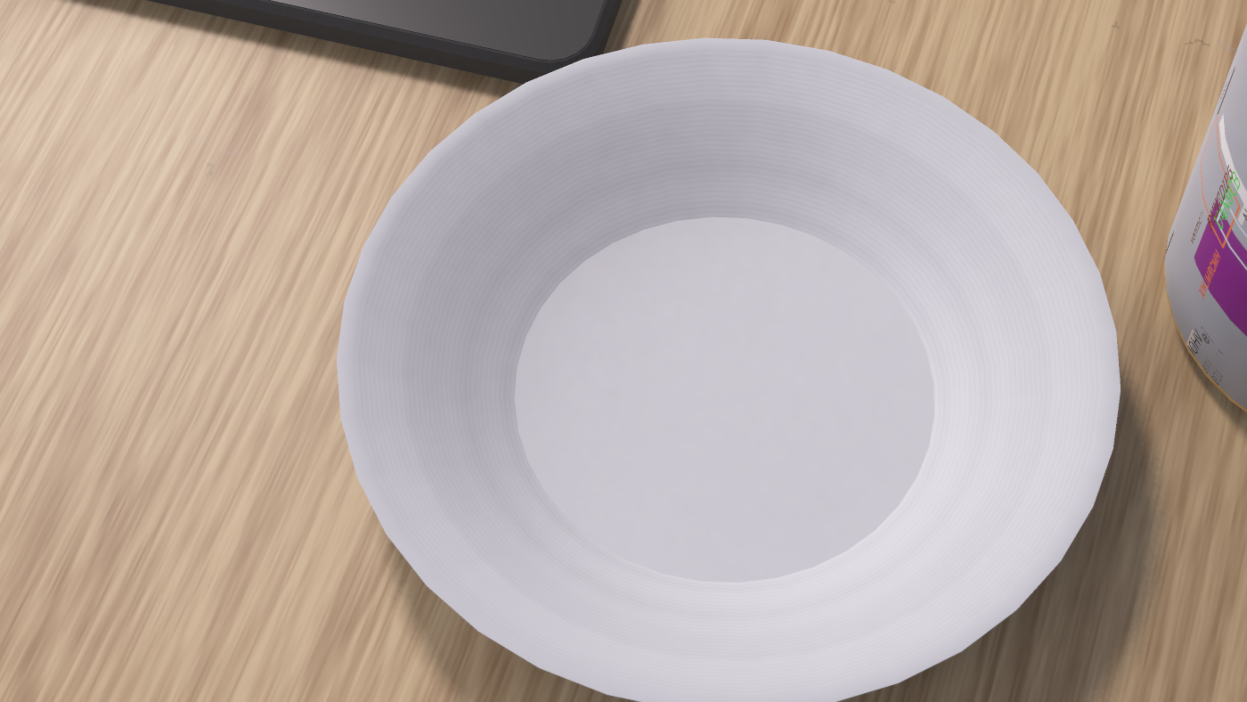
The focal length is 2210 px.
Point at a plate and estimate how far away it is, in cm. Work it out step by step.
Position in the image: (728, 374)
Edge pixels: (338, 370), (1119, 370)
Span in the image = 1119 - 338 = 781 px
Real span: about 13.9 cm
Distance from the camera = focal length * real span / span in the image = 2210 * 13.9 / 781 = 39.3 cm
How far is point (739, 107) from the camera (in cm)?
43.2
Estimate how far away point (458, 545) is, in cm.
38.2
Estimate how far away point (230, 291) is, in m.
0.428
